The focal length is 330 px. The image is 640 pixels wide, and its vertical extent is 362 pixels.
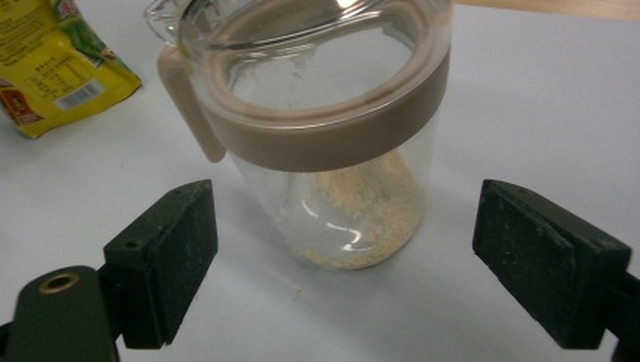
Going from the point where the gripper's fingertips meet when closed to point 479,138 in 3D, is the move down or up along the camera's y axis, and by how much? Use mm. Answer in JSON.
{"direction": "up", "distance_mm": 30}

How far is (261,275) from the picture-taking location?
0.156 meters

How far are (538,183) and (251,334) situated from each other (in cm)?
15.1

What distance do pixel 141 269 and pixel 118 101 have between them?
253 mm

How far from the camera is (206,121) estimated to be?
0.149m

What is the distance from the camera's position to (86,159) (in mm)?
232

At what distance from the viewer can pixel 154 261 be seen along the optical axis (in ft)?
0.213

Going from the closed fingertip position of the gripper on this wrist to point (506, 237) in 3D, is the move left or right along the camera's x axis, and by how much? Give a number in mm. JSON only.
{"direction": "right", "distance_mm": 39}

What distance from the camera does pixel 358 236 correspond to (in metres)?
0.158

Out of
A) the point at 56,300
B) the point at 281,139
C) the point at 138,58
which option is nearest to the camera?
the point at 56,300

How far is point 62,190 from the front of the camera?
218 mm

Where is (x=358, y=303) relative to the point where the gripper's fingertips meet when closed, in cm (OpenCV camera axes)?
(0.8, 4.6, 2.8)

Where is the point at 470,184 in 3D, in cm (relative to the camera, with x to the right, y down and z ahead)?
(7.6, 0.2, 16.5)

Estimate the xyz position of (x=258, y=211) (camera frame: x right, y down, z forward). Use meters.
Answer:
(-0.033, 0.017, 0.178)

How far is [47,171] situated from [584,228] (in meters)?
0.299

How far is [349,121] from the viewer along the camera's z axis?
2.97 inches

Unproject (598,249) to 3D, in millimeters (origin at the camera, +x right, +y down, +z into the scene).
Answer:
(53, 13, 61)

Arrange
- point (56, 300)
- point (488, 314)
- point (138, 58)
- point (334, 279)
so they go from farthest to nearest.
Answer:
point (138, 58) > point (334, 279) > point (488, 314) > point (56, 300)

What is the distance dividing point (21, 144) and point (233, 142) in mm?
272

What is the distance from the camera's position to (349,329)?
5.30 inches

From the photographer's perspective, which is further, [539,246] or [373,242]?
[373,242]

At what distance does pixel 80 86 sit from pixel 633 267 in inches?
13.31

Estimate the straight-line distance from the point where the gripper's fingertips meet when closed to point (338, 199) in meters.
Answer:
0.061

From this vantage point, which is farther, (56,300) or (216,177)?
(216,177)

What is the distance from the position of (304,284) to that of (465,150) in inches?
4.37

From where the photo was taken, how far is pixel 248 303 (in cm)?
14.9

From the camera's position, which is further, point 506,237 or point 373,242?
point 373,242
